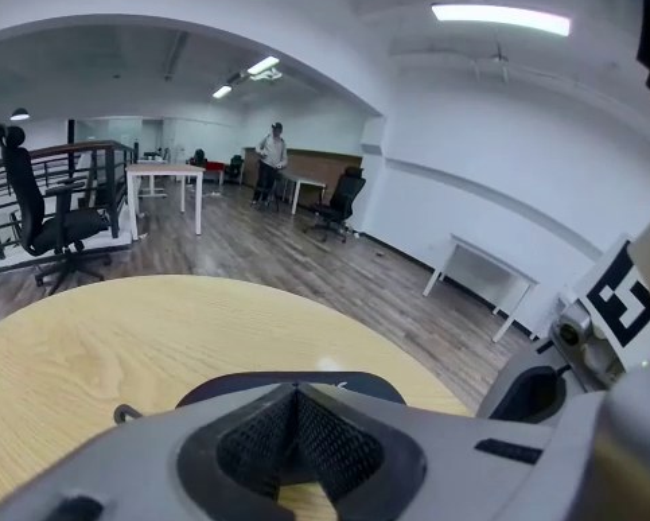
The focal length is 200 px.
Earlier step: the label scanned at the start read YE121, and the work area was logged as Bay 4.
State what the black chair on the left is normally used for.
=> Sitting on
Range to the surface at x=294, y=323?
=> 23 cm
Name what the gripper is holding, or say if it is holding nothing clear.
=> Nothing clearly held
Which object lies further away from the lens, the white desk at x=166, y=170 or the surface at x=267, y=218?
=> the surface at x=267, y=218
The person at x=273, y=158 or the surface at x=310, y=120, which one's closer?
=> the person at x=273, y=158
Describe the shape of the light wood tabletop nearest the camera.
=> Round
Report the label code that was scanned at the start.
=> The label scanned at the start read YE121.
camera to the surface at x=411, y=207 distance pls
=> 325 cm
